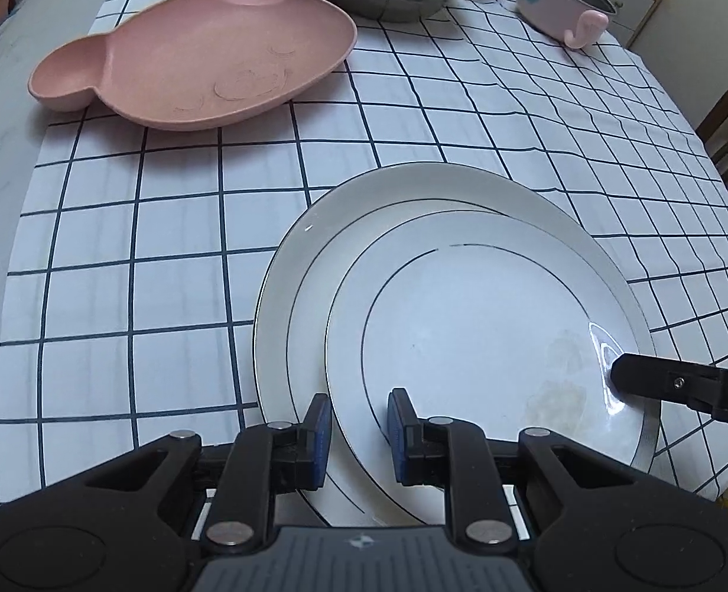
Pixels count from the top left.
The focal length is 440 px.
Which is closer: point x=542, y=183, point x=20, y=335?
point x=20, y=335

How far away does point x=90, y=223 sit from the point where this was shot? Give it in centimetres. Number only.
20.0

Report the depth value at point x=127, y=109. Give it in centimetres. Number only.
20.2

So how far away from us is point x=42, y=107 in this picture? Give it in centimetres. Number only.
22.8

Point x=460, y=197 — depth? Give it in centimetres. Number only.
21.4

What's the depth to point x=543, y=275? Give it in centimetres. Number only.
20.6

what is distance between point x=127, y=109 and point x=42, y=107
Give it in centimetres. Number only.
10.3

